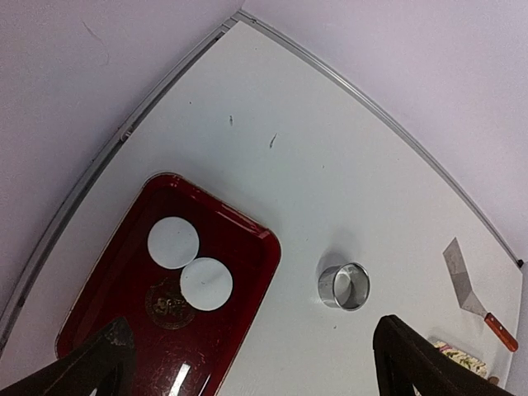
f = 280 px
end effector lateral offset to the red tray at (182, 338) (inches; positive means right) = -3.1
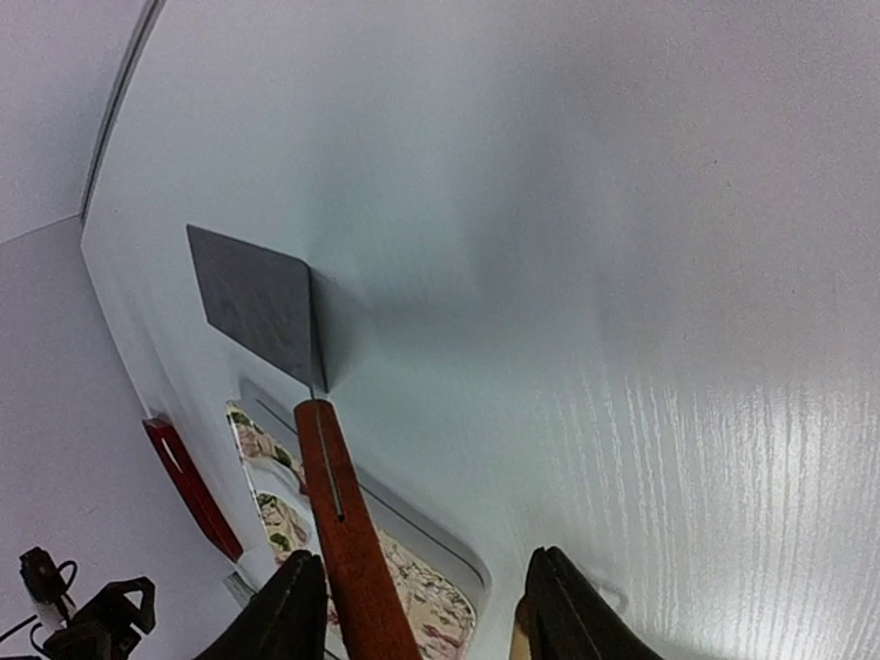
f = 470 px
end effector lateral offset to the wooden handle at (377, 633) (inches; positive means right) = -0.5
